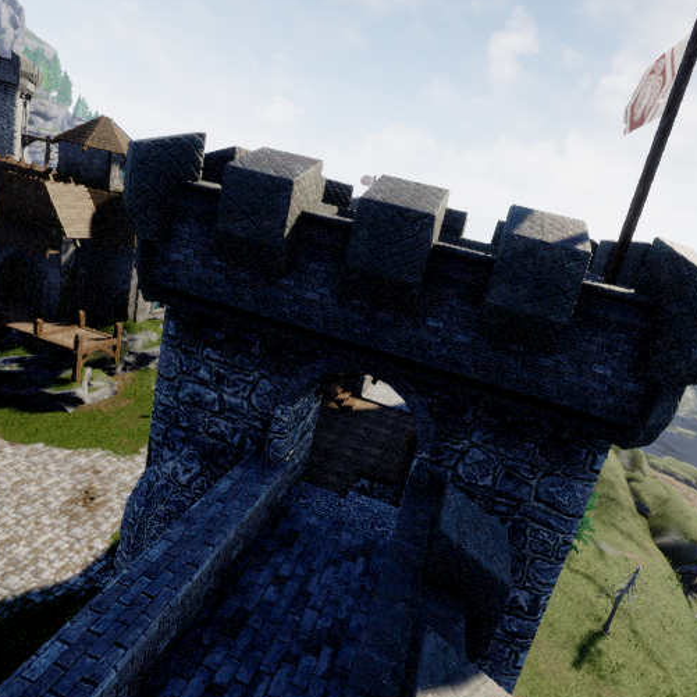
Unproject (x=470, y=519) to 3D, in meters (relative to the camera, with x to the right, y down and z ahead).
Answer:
(2.03, 2.76, 7.34)

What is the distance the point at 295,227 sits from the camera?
8.29 meters

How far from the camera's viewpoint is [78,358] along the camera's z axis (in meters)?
28.8

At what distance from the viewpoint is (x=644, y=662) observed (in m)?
24.3

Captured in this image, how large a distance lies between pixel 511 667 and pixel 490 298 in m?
8.32

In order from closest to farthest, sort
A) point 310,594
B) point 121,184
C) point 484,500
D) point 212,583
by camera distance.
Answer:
point 212,583 → point 310,594 → point 484,500 → point 121,184

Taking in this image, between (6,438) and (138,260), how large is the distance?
22750 millimetres

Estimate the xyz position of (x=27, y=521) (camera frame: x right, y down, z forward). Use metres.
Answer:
(-13.88, 7.40, 21.22)

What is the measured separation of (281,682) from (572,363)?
6.74 m

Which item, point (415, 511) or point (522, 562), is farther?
point (522, 562)

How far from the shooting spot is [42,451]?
25611 millimetres

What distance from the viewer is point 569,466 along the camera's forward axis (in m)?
8.47

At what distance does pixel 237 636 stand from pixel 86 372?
2746 cm

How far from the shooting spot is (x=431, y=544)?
7086mm

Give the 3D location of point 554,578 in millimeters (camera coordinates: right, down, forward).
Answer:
(4282, 4698, 9226)

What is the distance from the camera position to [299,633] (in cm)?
781

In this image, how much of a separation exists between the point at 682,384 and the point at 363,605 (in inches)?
269

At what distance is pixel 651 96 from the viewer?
8111 millimetres

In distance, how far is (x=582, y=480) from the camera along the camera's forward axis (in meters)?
8.46

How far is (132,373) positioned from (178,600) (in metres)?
28.9

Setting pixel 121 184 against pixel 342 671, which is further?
pixel 121 184

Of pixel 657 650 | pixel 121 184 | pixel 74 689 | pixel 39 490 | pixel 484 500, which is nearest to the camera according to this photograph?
pixel 74 689
